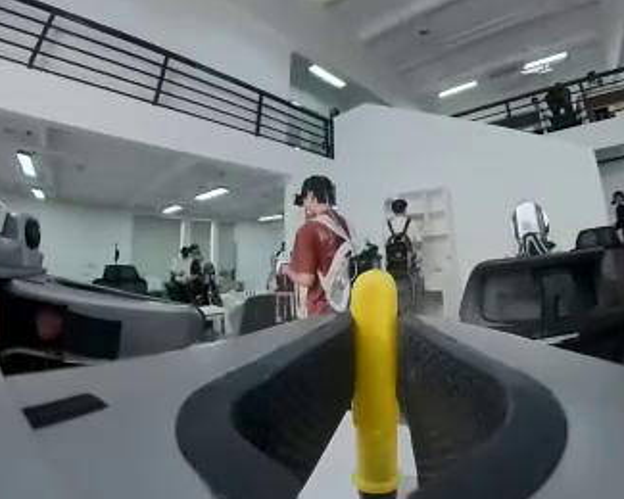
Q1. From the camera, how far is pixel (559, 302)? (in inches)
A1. Relative to the camera, pixel (559, 302) sits at a depth of 16.8 inches.

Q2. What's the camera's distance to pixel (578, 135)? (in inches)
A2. In camera coordinates, pixel (578, 135) has a depth of 118.3 inches.

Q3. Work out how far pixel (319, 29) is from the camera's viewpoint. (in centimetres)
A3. From the viewpoint of this photo, pixel (319, 29) is 483.1 centimetres away.

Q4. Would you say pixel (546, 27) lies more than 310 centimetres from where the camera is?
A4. yes

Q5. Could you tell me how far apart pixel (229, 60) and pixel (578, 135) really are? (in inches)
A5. The direct distance between pixel (229, 60) and pixel (578, 135) works out to 222.8 inches.

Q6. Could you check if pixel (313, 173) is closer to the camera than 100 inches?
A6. no

